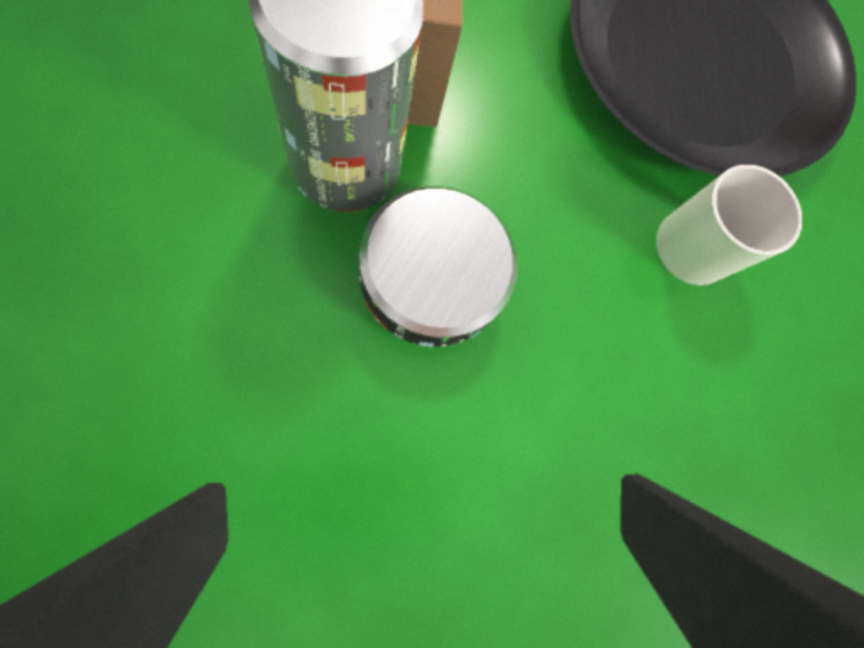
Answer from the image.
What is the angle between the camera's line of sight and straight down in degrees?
16°
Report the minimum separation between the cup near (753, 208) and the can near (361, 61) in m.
0.169m
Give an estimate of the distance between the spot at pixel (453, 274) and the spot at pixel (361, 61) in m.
0.111m
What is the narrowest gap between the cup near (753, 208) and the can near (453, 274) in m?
0.105m
